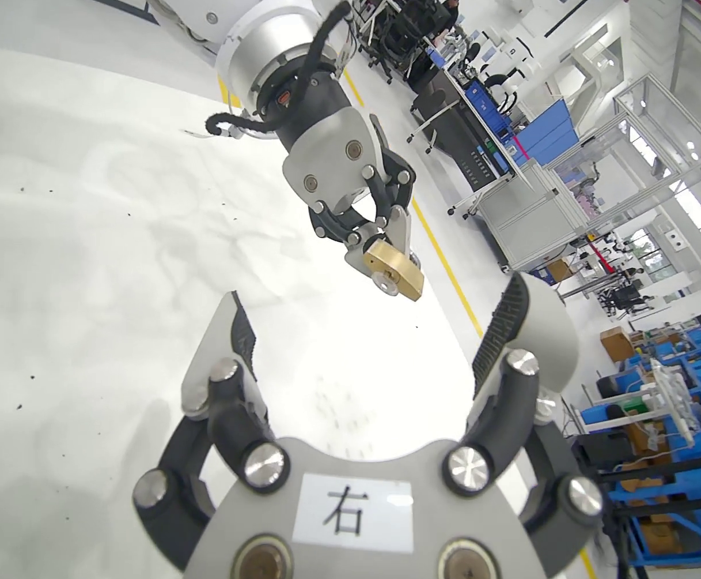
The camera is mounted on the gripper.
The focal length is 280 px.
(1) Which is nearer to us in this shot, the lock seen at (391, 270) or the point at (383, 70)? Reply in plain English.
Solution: It's the lock seen at (391, 270).
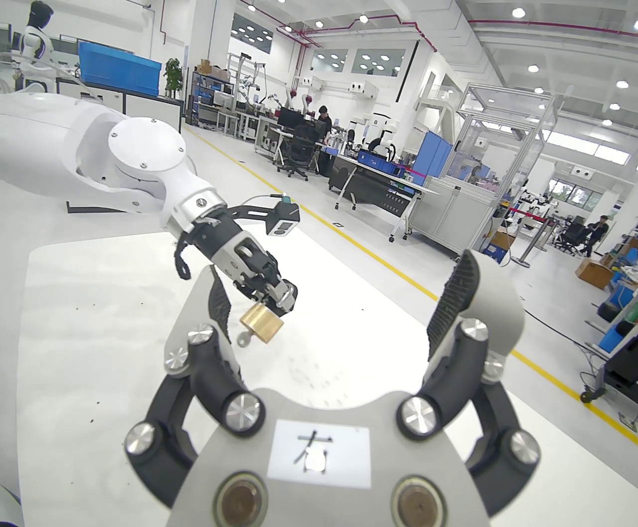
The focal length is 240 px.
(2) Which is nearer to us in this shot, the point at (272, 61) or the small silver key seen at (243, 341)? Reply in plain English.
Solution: It's the small silver key seen at (243, 341).
